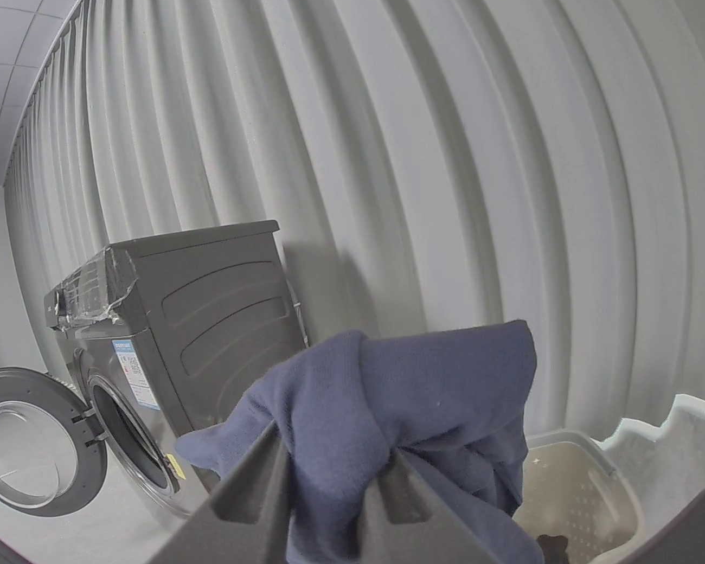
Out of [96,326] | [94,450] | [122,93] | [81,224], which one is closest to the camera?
[96,326]

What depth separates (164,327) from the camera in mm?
345

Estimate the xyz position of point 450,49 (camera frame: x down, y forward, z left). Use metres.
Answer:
(-0.557, 0.546, -0.256)

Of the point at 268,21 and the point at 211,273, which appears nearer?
the point at 211,273

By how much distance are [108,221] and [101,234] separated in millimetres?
126

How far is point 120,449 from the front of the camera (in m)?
0.53

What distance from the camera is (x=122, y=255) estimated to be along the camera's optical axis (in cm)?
29.9

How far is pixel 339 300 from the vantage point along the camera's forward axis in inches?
32.91

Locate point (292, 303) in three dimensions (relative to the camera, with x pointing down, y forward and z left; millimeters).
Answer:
(52, 652, 141)

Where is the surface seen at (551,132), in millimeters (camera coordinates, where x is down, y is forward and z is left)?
(-348, 556, -488)

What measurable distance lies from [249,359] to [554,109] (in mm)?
870

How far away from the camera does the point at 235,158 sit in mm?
794

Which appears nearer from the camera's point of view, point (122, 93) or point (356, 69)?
point (356, 69)

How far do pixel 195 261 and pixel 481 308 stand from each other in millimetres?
628

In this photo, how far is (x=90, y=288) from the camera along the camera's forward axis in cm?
31.1

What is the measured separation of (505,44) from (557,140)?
26.9cm

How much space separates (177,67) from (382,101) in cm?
84.5

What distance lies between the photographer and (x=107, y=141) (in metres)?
0.95

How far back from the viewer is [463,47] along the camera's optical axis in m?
0.52

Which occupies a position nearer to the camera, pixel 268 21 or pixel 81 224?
pixel 268 21

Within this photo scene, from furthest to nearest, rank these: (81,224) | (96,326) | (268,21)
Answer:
(81,224), (268,21), (96,326)

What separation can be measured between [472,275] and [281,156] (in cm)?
59.5

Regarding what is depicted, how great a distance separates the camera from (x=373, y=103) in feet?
2.26
